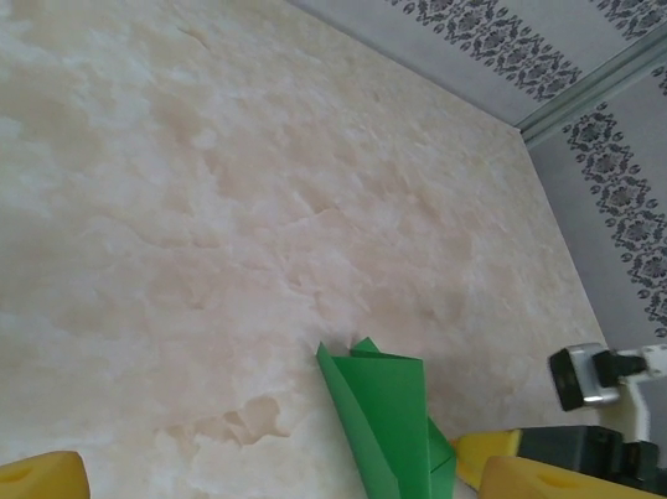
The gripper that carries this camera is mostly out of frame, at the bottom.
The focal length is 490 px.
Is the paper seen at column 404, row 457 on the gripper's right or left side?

Aligning the TCP with the paper requires a shift to the right.

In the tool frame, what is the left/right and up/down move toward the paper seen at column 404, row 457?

Aligning the claw with the paper seen at column 404, row 457 in the tool frame takes 73 millimeters right and 140 millimeters down.

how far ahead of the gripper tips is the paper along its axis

The fingertips would come level with the paper after a forward move of 152 millimeters.

